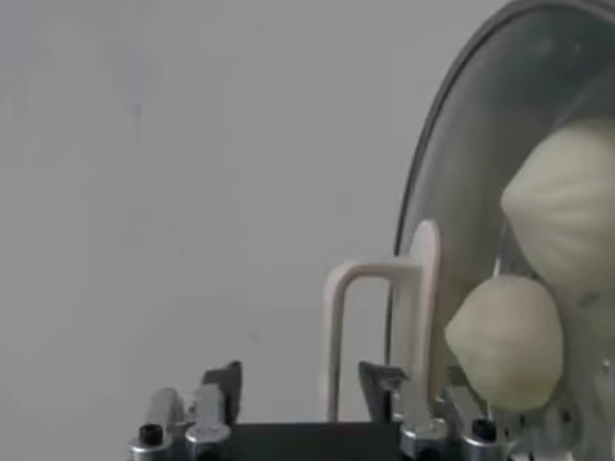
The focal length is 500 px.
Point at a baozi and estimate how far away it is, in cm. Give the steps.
Position in the image: (504, 331)
Edges: (478, 285), (546, 400)
Apparent size = sqrt((546 - 478)^2 + (400 - 285)^2) = 134 px
Real size ≈ 7.0 cm
Distance = focal length * real size / apparent size = 500 * 7.0 / 134 = 26.1 cm
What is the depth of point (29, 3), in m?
0.48
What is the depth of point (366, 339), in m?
0.53
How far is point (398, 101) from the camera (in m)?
0.50
